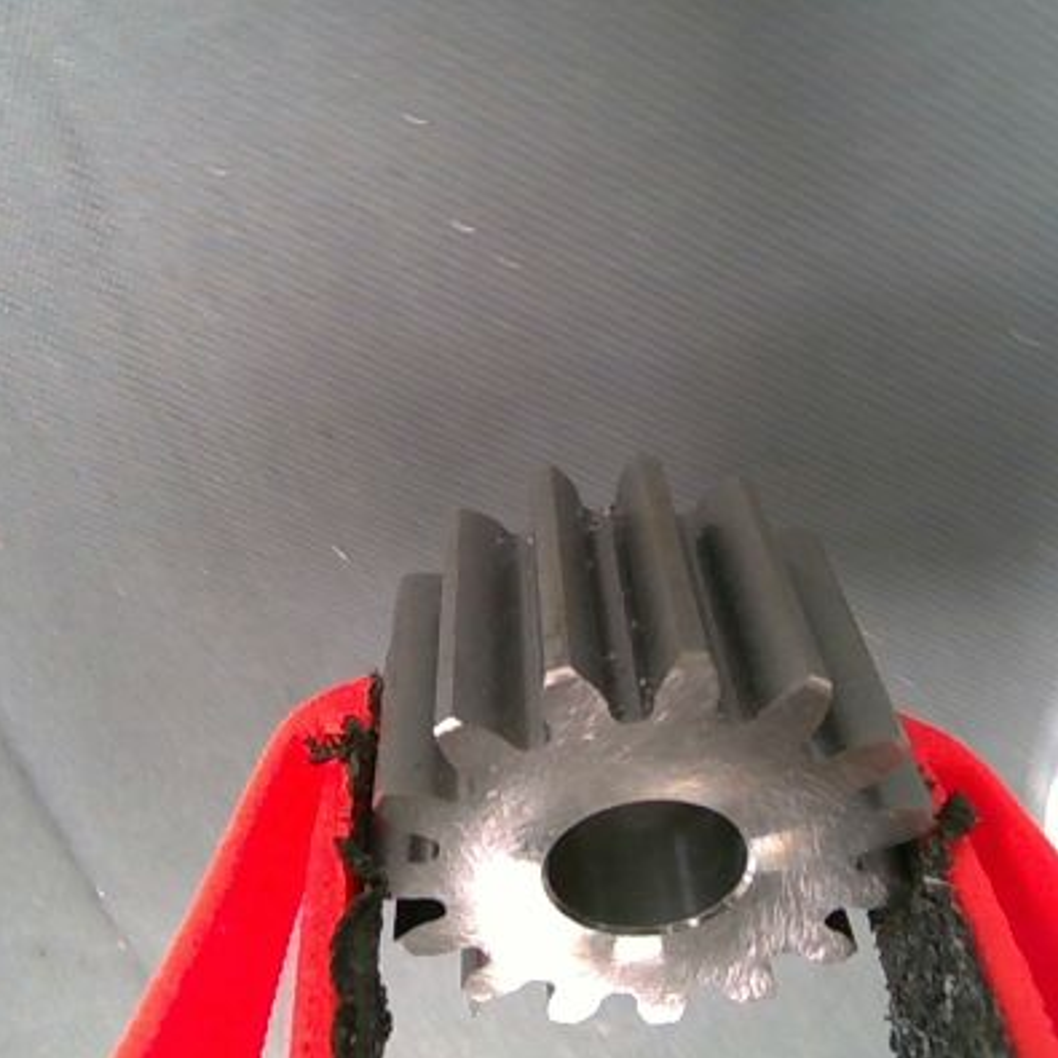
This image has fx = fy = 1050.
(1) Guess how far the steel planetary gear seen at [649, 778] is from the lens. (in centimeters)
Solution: 7.2 centimeters
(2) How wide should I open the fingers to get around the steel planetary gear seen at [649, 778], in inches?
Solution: 1.5 inches
